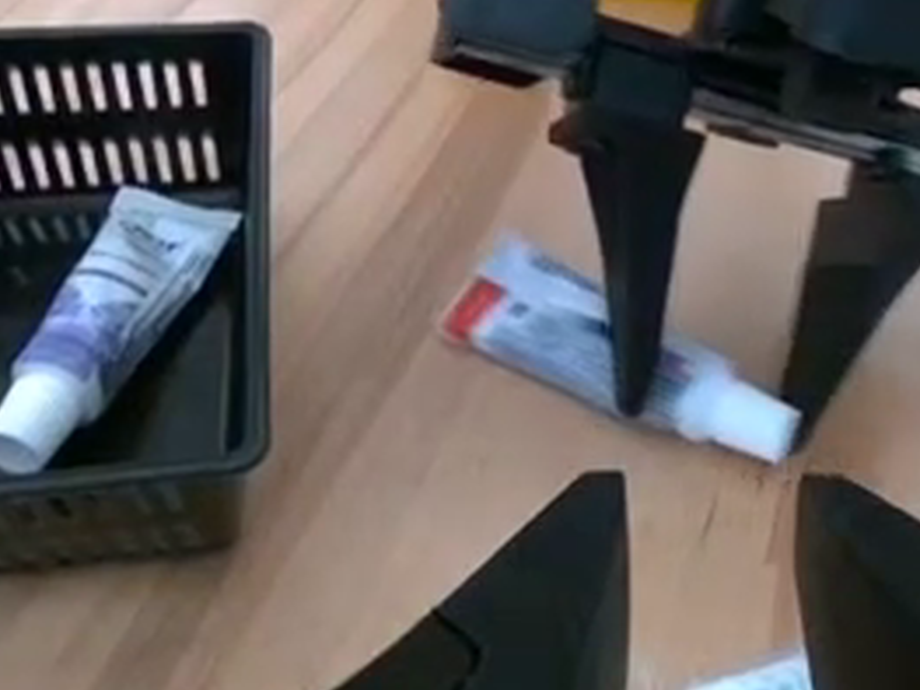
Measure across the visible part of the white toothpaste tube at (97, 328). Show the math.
Physical span ≈ 2.4 cm
Endpoints: (54, 303), (141, 355)
Span in the image = √((141 − 54)² + (355 − 303)²) = 101 px
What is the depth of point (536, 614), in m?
0.08
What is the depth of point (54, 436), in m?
0.26
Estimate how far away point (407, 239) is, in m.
0.35
